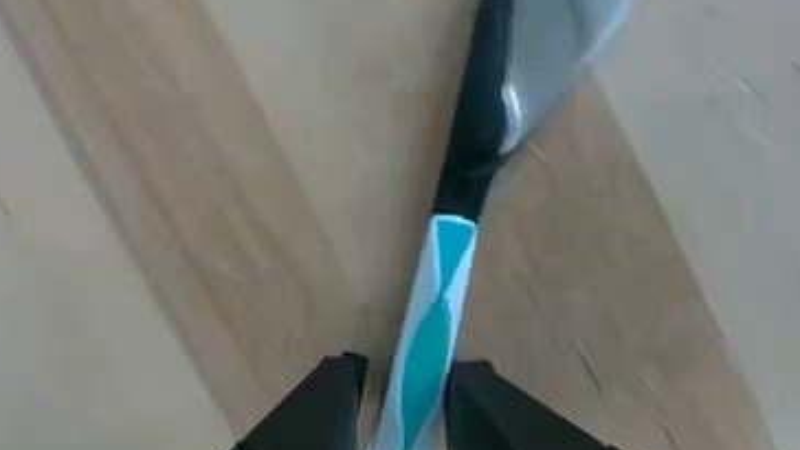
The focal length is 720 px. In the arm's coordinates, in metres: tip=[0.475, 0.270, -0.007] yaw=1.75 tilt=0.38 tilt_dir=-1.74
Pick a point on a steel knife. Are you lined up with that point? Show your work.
Steel knife: at (423, 356)
Going straight down, the gripper lands at: (419, 396)
Offset right in the image ~ 0.003 m
Offset up in the image ~ 0.011 m
Image right, in the arm's axes = (cos(yaw), sin(yaw)) = (cos(1.75), sin(1.75)) = (-0.178, 0.984)
Image up, in the arm's axes = (-sin(yaw), cos(yaw)) = (-0.984, -0.178)
Move = offset right * image right + offset up * image up = 0.003 * (-0.178, 0.984) + 0.011 * (-0.984, -0.178) = (-0.011, 0.001) m
Target = tip + move = (0.475, 0.270) + (-0.011, 0.001) = (0.464, 0.271) m
Length of the move = sqrt((-0.011)**2 + 0.001**2) = 0.011 m
Lined up (within 0.02 m)? 0.011 < 0.02, so yes
